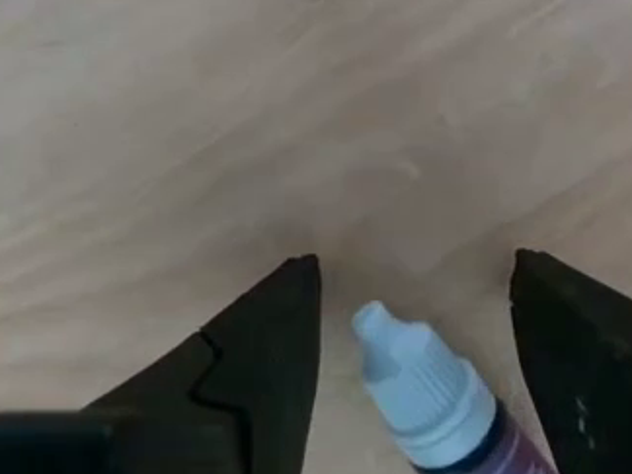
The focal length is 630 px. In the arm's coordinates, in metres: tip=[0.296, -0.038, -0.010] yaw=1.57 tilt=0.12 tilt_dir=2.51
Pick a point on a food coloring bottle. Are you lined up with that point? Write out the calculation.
Food coloring bottle: at (449, 424)
Where the gripper would land: (408, 261)
Error right in the picture ≈ 0.004 m
Error up in the picture ≈ -0.019 m
Picture right, in the arm's axes = (cos(yaw), sin(yaw)) = (cos(1.57), sin(1.57)) = (0.001, 1.000)
Picture up, in the arm's axes = (-sin(yaw), cos(yaw)) = (-1.000, 0.001)
Move = error right × picture right + error up × picture up = 0.004 × (0.001, 1.000) + (-0.019) × (-1.000, 0.001) = (0.019, 0.004) m
Goal = tip + move = (0.296, -0.038) + (0.019, 0.004) = (0.315, -0.034) m
Distance to move = √(0.019² + 0.004²) = 0.019 m
Lined up (within 0.02 m)? 0.019 < 0.02, so yes
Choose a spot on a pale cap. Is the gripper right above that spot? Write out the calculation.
Pale cap: at (404, 363)
Where the gripper would land: (408, 261)
Error right in the picture ≈ -0.003 m
Error up in the picture ≈ -0.011 m
Picture right, in the arm's axes = (cos(yaw), sin(yaw)) = (cos(1.57), sin(1.57)) = (0.001, 1.000)
Picture up, in the arm's axes = (-sin(yaw), cos(yaw)) = (-1.000, 0.001)
Move = error right × picture right + error up × picture up = -0.003 × (0.001, 1.000) + (-0.011) × (-1.000, 0.001) = (0.011, -0.003) m
Goal = tip + move = (0.296, -0.038) + (0.011, -0.003) = (0.307, -0.041) m
Distance to move = √(0.011² + (-0.003)²) = 0.011 m
Lined up (within 0.02 m)? 0.011 < 0.02, so yes
